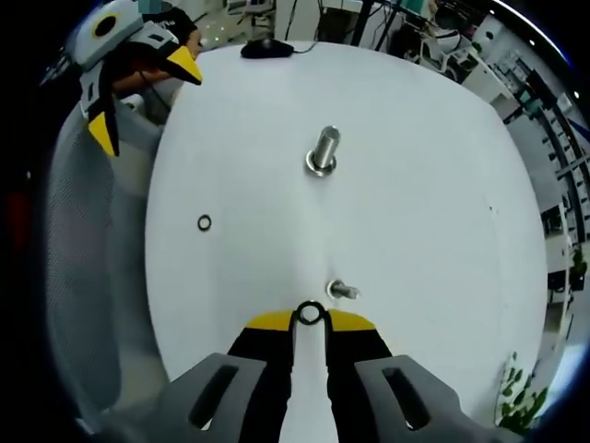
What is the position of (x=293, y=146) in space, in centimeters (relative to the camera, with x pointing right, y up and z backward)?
(-1.1, 10.1, -23.6)

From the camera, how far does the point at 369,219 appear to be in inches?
8.72

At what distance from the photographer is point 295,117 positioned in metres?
0.249

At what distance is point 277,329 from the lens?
0.082 m

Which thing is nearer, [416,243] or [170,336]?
[170,336]

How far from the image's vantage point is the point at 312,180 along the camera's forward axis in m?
0.226

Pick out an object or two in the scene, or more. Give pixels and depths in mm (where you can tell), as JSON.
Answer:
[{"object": "small washer", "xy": [310, 315]}, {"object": "small upright bolt", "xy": [341, 290], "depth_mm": 175}, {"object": "large upright bolt", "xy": [322, 152], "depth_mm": 188}]

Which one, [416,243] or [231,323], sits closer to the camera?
[231,323]

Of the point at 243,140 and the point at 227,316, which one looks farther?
the point at 243,140

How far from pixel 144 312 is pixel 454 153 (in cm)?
56.4

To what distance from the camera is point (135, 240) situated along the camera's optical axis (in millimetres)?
187

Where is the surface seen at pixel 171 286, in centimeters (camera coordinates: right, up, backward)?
(-15.0, -6.9, -17.9)

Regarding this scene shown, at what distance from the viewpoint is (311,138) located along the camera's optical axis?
24.1 cm

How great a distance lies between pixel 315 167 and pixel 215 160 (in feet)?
0.416

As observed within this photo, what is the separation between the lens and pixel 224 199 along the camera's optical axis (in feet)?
0.688

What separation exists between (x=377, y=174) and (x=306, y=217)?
0.370 ft

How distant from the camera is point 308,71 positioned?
28.5cm

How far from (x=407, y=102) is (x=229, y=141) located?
13.43 inches
